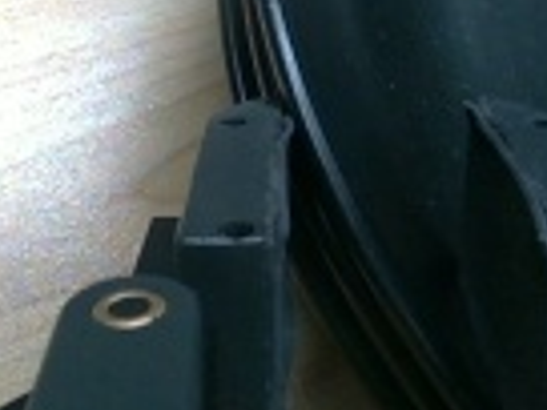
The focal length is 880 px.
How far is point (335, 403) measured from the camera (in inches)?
5.21

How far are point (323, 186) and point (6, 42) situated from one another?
0.236 ft

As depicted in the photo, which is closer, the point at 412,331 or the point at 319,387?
the point at 412,331

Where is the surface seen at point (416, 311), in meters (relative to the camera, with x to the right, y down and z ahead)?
(0.015, 0.011, 0.094)

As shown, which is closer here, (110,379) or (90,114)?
(110,379)

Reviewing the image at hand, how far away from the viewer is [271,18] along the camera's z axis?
101mm

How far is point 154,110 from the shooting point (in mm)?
147

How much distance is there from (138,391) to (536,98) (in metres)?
0.12

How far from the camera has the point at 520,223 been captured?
3.28 inches

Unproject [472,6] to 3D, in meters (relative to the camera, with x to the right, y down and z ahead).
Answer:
(0.037, -0.037, 0.157)

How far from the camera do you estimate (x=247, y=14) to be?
0.11m

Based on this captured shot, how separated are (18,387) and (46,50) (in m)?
0.06

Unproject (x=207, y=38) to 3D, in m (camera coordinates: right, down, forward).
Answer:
(-0.012, -0.030, 0.157)

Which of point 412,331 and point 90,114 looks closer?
point 412,331

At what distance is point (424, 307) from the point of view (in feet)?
0.31

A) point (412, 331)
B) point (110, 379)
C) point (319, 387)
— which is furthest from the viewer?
point (319, 387)

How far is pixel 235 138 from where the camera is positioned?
9.4cm

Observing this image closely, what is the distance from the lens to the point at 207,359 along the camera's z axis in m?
0.07

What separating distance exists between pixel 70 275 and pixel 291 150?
1.95 inches

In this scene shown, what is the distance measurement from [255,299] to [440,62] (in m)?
0.08

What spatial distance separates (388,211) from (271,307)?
1.19 inches

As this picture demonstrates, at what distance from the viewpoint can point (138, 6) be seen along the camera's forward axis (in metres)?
0.15

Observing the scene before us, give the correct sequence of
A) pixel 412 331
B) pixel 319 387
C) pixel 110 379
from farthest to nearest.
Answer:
pixel 319 387 → pixel 412 331 → pixel 110 379
